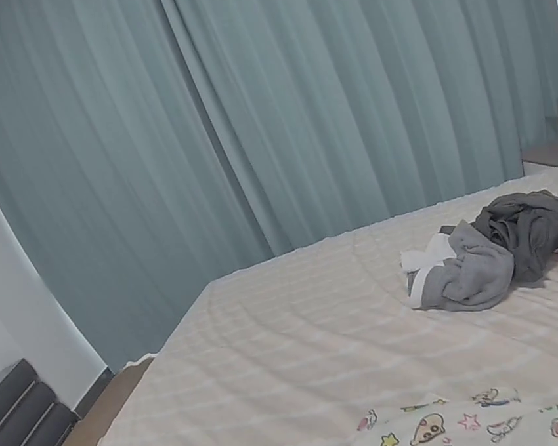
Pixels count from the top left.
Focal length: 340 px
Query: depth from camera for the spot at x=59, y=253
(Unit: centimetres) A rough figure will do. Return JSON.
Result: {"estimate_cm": 218}
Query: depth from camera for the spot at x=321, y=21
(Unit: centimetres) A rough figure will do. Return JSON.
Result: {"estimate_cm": 149}
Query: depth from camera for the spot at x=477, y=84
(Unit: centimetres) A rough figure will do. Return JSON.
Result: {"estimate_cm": 142}
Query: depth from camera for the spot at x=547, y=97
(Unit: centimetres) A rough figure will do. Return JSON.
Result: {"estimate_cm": 141}
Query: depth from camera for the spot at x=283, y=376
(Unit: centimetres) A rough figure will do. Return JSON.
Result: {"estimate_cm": 66}
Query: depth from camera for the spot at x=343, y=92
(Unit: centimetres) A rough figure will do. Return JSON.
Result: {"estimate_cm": 156}
